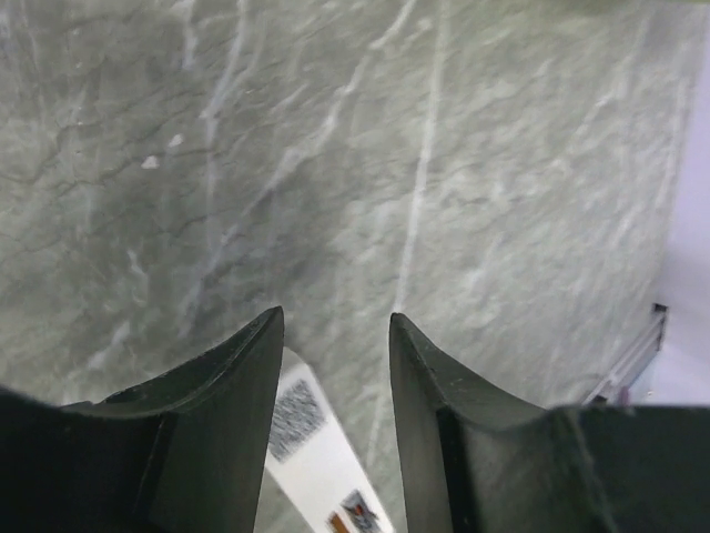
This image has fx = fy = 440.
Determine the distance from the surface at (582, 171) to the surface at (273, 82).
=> Around 26.4 cm.
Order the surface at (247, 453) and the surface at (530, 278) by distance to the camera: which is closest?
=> The surface at (247, 453).
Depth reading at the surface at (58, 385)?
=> Around 13.4 cm.
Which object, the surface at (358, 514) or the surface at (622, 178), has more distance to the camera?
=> The surface at (622, 178).
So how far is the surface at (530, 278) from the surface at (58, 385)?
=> Around 28.8 cm.
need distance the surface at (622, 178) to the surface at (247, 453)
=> Around 40.0 cm.
